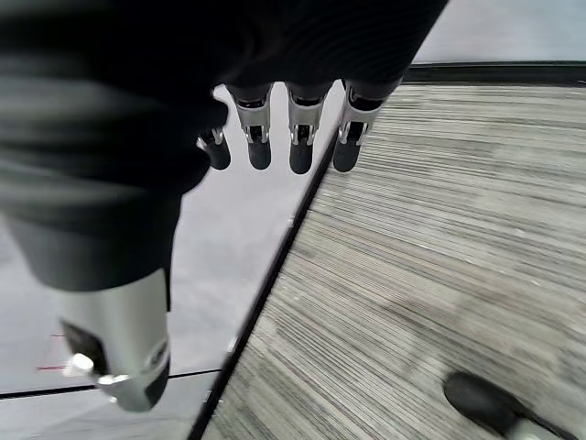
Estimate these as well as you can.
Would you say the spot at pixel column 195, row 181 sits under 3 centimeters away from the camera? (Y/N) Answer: N
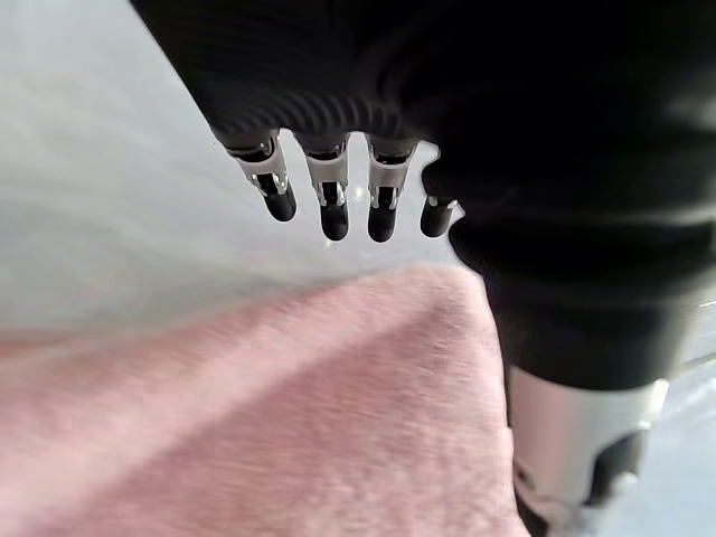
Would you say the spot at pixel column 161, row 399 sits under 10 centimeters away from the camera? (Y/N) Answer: N
